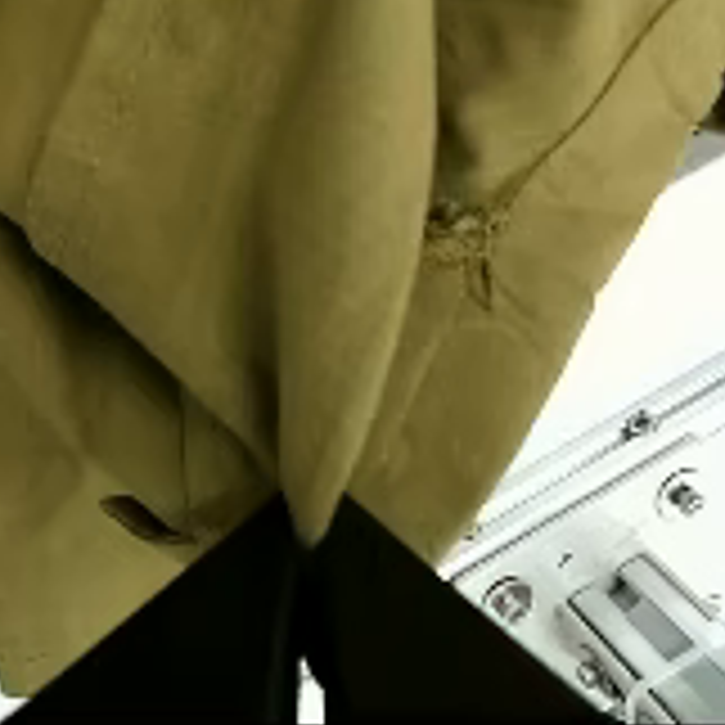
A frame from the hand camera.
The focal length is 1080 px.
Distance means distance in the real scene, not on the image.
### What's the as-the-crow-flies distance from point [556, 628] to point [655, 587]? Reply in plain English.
My estimate is 39 millimeters.

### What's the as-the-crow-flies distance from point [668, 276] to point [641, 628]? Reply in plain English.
My estimate is 125 millimeters.

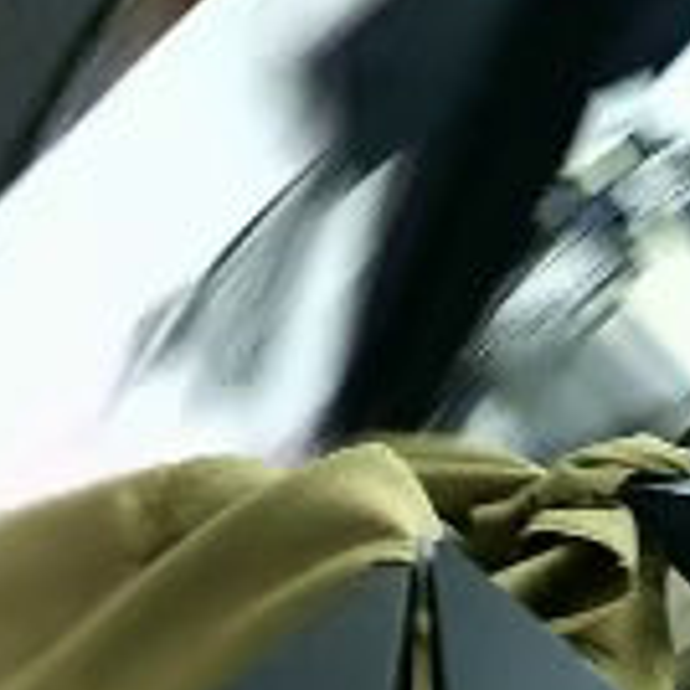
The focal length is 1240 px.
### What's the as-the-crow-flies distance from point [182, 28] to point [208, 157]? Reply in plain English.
My estimate is 108 millimeters.

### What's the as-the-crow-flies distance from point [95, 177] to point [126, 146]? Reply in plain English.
My estimate is 38 millimeters.

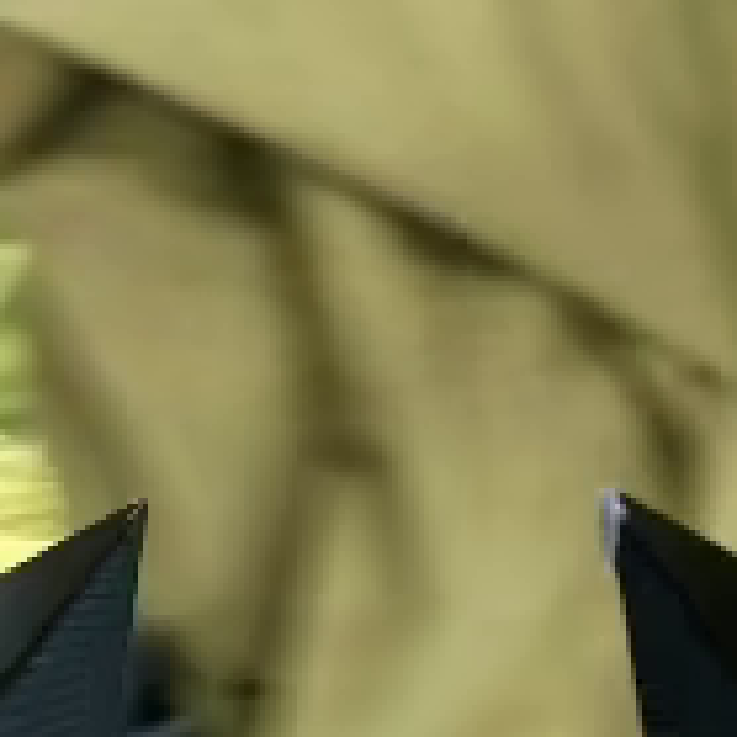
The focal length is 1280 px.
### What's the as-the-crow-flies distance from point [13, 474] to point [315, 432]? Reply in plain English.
My estimate is 80 millimeters.

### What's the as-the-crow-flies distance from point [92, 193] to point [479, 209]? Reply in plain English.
My estimate is 101 millimeters.

